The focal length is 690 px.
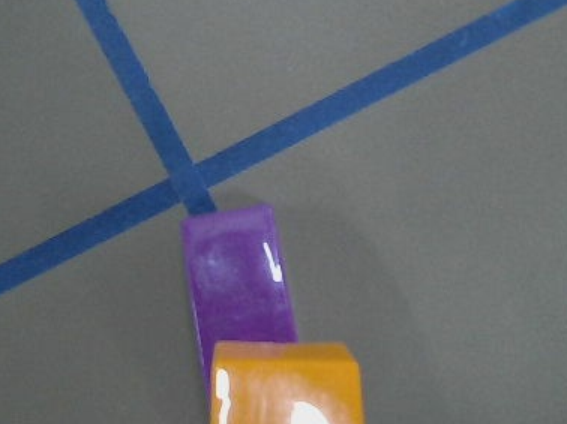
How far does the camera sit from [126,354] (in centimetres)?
24.9

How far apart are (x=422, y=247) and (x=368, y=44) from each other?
0.075 m

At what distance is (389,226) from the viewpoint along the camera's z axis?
251 millimetres

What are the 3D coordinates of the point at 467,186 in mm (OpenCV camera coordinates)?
(65, -9, 252)

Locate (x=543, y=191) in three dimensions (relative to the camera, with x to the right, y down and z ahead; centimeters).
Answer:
(9.1, -0.7, 25.3)

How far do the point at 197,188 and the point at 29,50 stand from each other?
7.9 centimetres

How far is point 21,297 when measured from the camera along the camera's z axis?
246 mm

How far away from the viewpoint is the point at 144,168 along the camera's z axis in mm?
247

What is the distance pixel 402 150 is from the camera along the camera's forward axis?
0.250 meters

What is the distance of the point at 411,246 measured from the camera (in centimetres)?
25.2

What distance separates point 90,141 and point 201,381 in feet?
0.314

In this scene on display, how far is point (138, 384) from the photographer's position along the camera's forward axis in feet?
0.817

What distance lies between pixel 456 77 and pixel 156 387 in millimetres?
154

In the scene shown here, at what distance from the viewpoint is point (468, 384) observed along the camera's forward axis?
0.254 metres

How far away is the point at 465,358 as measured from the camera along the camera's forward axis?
0.832 feet

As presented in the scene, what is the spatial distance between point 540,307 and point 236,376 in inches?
5.86

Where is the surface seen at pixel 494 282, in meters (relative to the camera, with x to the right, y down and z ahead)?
(0.074, 0.025, 0.253)

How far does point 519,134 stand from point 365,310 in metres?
0.083
